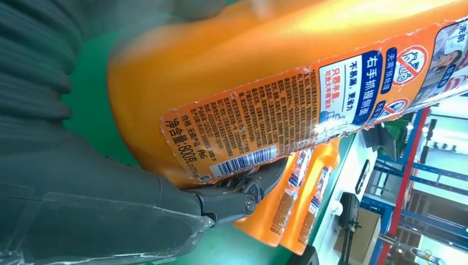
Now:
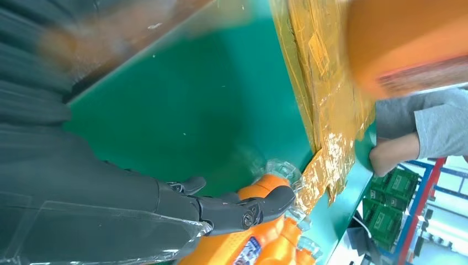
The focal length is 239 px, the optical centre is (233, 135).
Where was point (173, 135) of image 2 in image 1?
out of view
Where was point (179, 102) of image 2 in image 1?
out of view
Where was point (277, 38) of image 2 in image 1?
out of view
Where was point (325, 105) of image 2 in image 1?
out of view
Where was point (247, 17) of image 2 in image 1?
out of view
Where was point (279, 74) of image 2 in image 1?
out of view
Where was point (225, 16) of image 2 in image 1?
out of view
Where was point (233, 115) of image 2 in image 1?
out of view
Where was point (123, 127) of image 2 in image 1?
out of view
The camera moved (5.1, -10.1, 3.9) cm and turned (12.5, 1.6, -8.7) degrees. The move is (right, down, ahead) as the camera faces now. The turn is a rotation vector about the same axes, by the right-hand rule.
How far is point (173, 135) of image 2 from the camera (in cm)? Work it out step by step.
In image 1: out of view, so can't triangulate
Estimated depth ≈ 24.4 cm
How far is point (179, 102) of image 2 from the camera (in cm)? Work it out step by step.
In image 1: out of view, so can't triangulate
Estimated depth ≈ 24.0 cm
